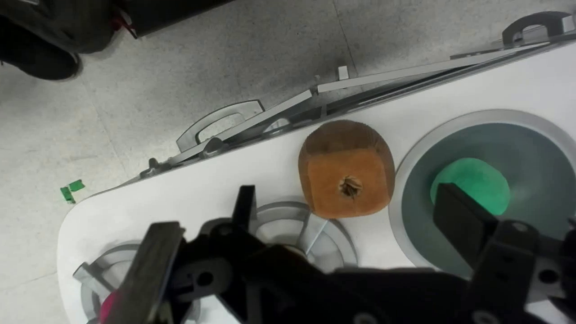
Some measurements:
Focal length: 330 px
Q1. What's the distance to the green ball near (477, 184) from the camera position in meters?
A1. 0.282 meters

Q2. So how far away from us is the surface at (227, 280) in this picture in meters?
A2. 0.116 meters

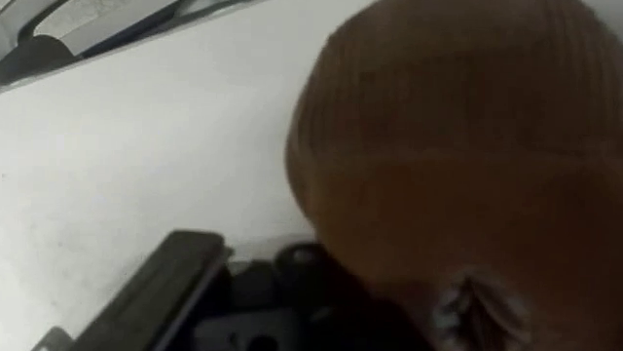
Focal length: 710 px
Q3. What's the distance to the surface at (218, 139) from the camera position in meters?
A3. 0.183 meters

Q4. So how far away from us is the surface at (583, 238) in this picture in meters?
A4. 0.106 meters

